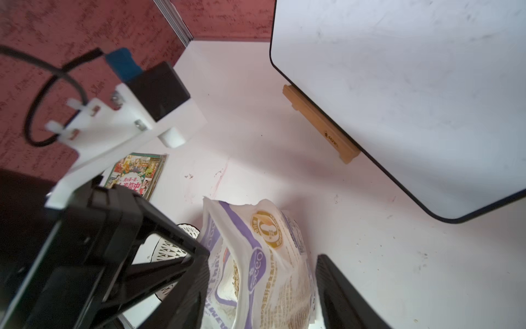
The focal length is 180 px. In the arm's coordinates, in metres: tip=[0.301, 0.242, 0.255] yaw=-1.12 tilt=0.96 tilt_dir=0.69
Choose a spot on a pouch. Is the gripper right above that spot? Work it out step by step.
Pouch: at (273, 237)
Spot straight below the gripper: (296, 263)
Gap right in the picture ~ -0.018 m
Gap up in the picture ~ 0.022 m
Picture right, in the arm's axes = (cos(yaw), sin(yaw)) = (cos(-1.12), sin(-1.12)) = (0.436, -0.900)
Picture up, in the arm's axes = (-sin(yaw), cos(yaw)) = (0.900, 0.436)
Move = gap right * picture right + gap up * picture up = -0.018 * (0.436, -0.900) + 0.022 * (0.900, 0.436) = (0.012, 0.026) m
Target = tip + move = (0.301, 0.242) + (0.012, 0.026) = (0.313, 0.268) m
Length of the move = sqrt(0.012**2 + 0.026**2) = 0.029 m
Lined up (within 0.02 m)? 0.029 >= 0.02, so no
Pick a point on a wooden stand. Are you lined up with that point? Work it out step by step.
Wooden stand: at (318, 122)
Spot straight below the gripper: (296, 263)
Gap right in the picture ~ 0.046 m
Gap up in the picture ~ 0.209 m
Picture right, in the arm's axes = (cos(yaw), sin(yaw)) = (cos(-1.12), sin(-1.12)) = (0.436, -0.900)
Picture up, in the arm's axes = (-sin(yaw), cos(yaw)) = (0.900, 0.436)
Move = gap right * picture right + gap up * picture up = 0.046 * (0.436, -0.900) + 0.209 * (0.900, 0.436) = (0.208, 0.050) m
Target = tip + move = (0.301, 0.242) + (0.208, 0.050) = (0.509, 0.292) m
Length of the move = sqrt(0.208**2 + 0.050**2) = 0.214 m
Lined up (within 0.02 m)? 0.214 >= 0.02, so no
